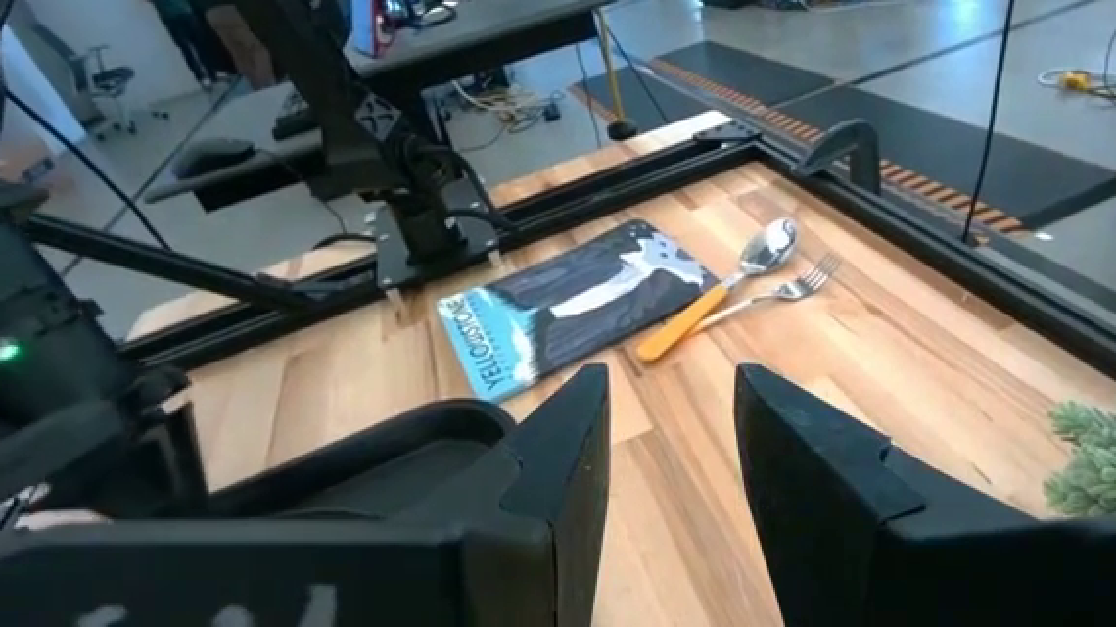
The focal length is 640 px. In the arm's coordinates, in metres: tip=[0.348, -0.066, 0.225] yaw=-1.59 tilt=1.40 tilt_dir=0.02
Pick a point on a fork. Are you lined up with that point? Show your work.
Fork: pixel (805, 279)
Spot straight below the gripper: below the image
Error right in the image ≈ 0.093 m
Error up in the image ≈ 0.351 m
Image right, in the arm's axes = (cos(yaw), sin(yaw)) = (cos(-1.59), sin(-1.59)) = (-0.019, -1.000)
Image up, in the arm's axes = (-sin(yaw), cos(yaw)) = (1.000, -0.019)
Move = error right * image right + error up * image up = 0.093 * (-0.019, -1.000) + 0.351 * (1.000, -0.019) = (0.349, -0.100) m
New position = tip + move = (0.348, -0.066) + (0.349, -0.100) = (0.697, -0.166) m
Length of the move = sqrt(0.349^2 + (-0.100)^2) = 0.363 m
Lined up (within 0.02 m)? 0.363 >= 0.02, so no
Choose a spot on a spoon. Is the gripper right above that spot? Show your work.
Spoon: pixel (774, 241)
Spot straight below the gripper: below the image
Error right in the image ≈ 0.077 m
Error up in the image ≈ 0.385 m
Image right, in the arm's axes = (cos(yaw), sin(yaw)) = (cos(-1.59), sin(-1.59)) = (-0.019, -1.000)
Image up, in the arm's axes = (-sin(yaw), cos(yaw)) = (1.000, -0.019)
Move = error right * image right + error up * image up = 0.077 * (-0.019, -1.000) + 0.385 * (1.000, -0.019) = (0.384, -0.084) m
New position = tip + move = (0.348, -0.066) + (0.384, -0.084) = (0.732, -0.150) m
Length of the move = sqrt(0.384^2 + (-0.084)^2) = 0.393 m
Lined up (within 0.02 m)? 0.393 >= 0.02, so no
